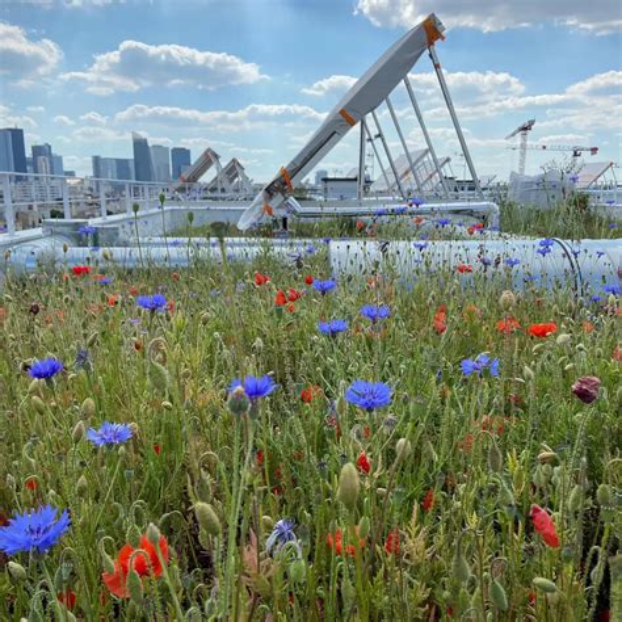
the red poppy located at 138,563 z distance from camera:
22.8 inches
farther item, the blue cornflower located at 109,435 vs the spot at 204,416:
the spot at 204,416
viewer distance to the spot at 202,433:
33.9 inches
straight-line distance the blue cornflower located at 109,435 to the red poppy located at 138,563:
5.7 inches
